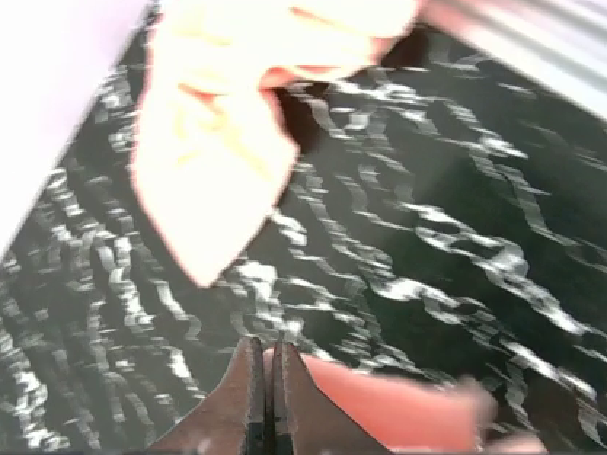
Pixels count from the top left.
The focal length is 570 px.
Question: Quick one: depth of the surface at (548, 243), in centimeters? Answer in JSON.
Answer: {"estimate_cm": 39.6}

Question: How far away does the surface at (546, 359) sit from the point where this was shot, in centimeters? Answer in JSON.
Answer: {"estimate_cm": 38.0}

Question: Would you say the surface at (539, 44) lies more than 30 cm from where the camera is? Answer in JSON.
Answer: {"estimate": true}

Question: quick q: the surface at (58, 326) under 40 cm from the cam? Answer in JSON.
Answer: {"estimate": false}

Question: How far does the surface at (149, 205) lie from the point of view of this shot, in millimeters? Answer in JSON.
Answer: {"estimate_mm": 604}

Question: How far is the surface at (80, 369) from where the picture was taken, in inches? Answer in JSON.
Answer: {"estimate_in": 24.5}

